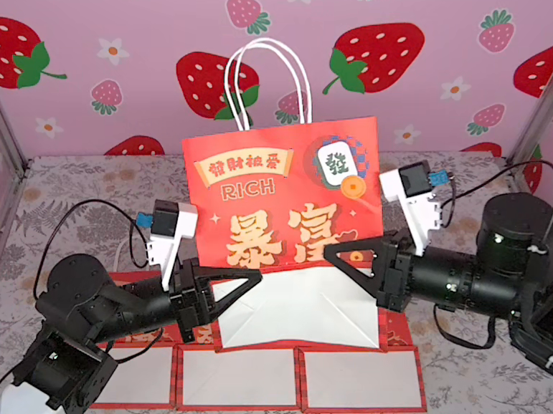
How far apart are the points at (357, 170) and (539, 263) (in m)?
0.191
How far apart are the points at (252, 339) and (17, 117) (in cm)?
82.0
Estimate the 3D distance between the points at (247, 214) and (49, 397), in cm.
27.2
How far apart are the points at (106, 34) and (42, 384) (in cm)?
73.5
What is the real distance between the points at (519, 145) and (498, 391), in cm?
61.0
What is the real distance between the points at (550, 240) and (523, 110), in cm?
86.0
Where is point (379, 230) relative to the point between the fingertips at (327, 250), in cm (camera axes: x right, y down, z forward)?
5.1, -2.4, -2.9
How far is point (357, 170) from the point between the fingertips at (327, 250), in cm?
10.1
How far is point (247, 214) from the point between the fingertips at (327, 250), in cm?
10.2
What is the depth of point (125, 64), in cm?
107.4
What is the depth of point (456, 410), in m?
0.874
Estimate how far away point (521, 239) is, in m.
0.438
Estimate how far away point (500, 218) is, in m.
0.456
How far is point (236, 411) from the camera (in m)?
0.875
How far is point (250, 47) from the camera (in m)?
0.527
